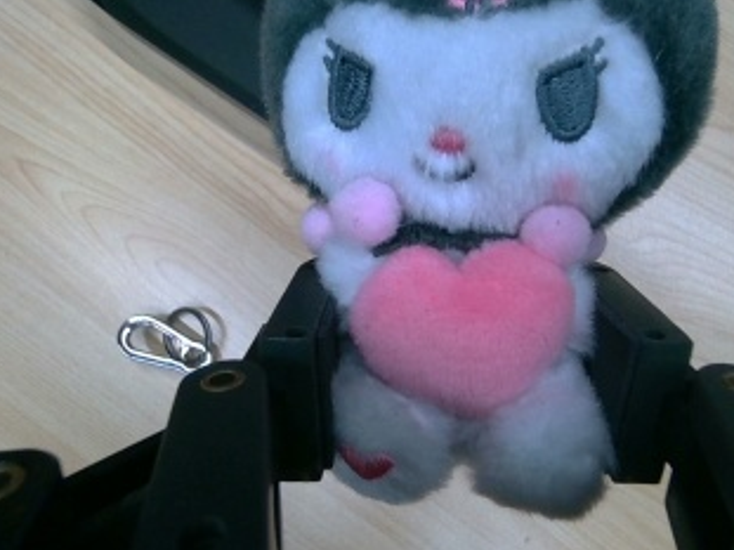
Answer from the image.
Q: Based on this photo, what's the distance between the point at [62, 444] and the point at [147, 187] in m? Roughly is fine.
A: 0.14 m
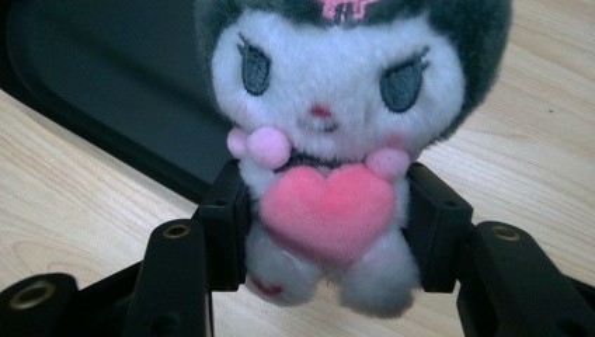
Q: Based on this photo, what's the distance between the point at [323, 298] and the small plush doll near [337, 141] in m? Roughly is fine.
A: 0.15 m
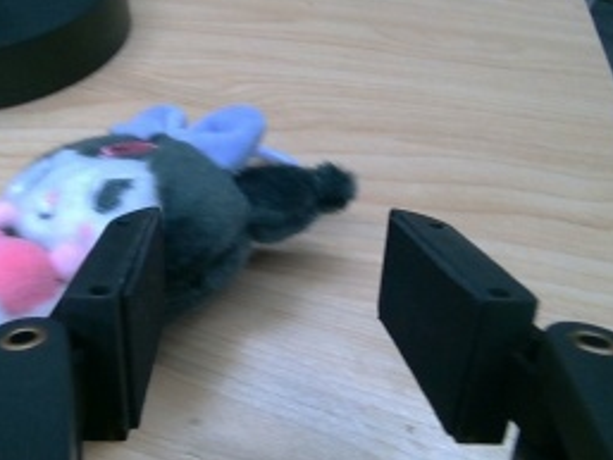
Q: Based on this photo, what's the distance between the point at [401, 258] and the plush doll near [87, 213] in m? Roughly is fine.
A: 0.07 m
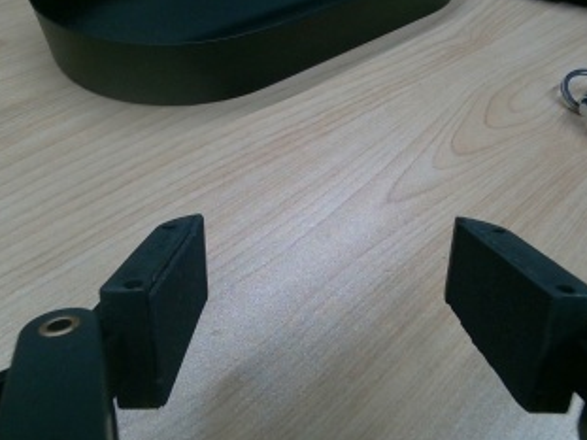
Q: Based on this photo, what's the distance between the point at [106, 110] and the point at [401, 388] in m? Roughly is fine.
A: 0.17 m
